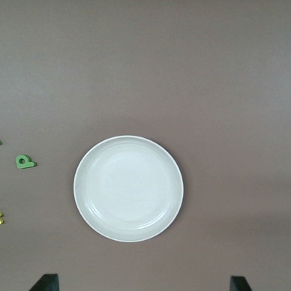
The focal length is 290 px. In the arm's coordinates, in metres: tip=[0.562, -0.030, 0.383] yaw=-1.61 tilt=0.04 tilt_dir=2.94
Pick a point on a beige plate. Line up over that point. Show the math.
Beige plate: at (129, 188)
Where the gripper would land: (159, 176)
Error right in the picture ≈ -0.057 m
Error up in the picture ≈ -0.022 m
Picture right, in the arm's axes = (cos(yaw), sin(yaw)) = (cos(-1.61), sin(-1.61)) = (-0.039, -0.999)
Picture up, in the arm's axes = (-sin(yaw), cos(yaw)) = (0.999, -0.039)
Move = error right · picture right + error up · picture up = -0.057 · (-0.039, -0.999) + (-0.022) · (0.999, -0.039) = (-0.020, 0.058) m
Target = tip + move = (0.562, -0.030) + (-0.020, 0.058) = (0.542, 0.028) m
Length of the move = √((-0.020)² + 0.058²) = 0.061 m
Lined up already (within 0.02 m)? 0.061 ≥ 0.02, so no
